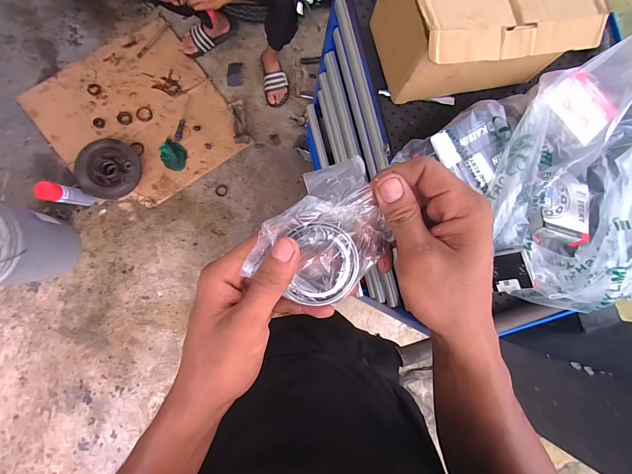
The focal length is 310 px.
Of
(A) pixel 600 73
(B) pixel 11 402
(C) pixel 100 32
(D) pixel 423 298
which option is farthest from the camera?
(C) pixel 100 32

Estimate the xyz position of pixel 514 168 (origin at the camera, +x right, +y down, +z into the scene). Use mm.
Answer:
(276, -96, 430)

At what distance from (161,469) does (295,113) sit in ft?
4.613

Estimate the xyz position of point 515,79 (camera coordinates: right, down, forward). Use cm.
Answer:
(32.3, -25.5, 50.0)

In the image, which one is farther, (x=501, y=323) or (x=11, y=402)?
(x=11, y=402)

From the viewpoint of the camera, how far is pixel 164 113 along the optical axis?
1.351 meters

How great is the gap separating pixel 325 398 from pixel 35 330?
4.855 feet

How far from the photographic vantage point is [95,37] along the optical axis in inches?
52.51

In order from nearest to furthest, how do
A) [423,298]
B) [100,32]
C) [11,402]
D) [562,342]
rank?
[423,298] → [562,342] → [11,402] → [100,32]

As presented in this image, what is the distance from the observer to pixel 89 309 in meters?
1.291

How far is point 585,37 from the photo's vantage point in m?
0.389

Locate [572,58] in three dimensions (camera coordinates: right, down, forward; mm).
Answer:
(442, -308, 534)

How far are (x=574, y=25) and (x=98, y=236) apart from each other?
1571 mm

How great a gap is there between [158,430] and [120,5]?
1.788m

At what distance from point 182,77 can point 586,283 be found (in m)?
1.563

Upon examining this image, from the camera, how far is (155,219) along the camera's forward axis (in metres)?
1.334

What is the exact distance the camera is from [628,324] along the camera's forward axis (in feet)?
3.023

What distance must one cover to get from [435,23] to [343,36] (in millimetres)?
282

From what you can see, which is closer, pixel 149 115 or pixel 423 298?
pixel 423 298

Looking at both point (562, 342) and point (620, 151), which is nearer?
point (620, 151)

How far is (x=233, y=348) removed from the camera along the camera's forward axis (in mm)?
197

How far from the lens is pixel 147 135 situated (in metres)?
1.347

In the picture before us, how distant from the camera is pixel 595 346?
940mm
